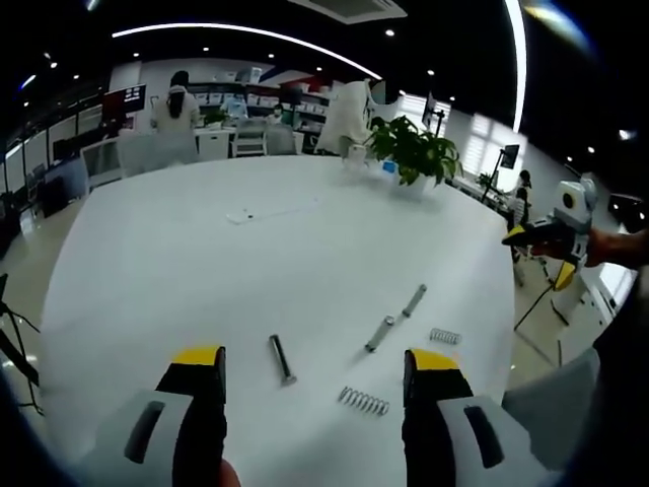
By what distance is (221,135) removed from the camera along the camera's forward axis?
2278 mm

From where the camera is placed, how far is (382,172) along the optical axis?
1.21 metres

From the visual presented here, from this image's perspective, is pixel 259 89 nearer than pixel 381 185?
No

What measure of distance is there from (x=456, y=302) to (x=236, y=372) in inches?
14.84

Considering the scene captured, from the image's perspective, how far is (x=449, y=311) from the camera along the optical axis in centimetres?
31.5

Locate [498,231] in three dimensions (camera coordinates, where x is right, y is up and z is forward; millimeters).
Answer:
(964, 119, 851)

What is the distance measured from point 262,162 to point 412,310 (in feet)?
2.92

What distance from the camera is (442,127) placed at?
418.5cm

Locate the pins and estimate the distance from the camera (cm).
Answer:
(380, 332), 21.7 cm

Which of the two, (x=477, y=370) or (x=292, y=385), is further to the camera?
(x=477, y=370)

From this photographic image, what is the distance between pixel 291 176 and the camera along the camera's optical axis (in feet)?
2.54

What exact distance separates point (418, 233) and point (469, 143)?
5448mm

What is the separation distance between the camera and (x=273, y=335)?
0.22 meters

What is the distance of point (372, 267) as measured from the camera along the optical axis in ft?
1.25

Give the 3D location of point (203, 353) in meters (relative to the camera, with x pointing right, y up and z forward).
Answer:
(-0.056, -0.048, 0.085)

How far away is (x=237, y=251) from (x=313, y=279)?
0.462 feet

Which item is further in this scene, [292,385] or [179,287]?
[179,287]

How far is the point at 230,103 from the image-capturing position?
3300mm
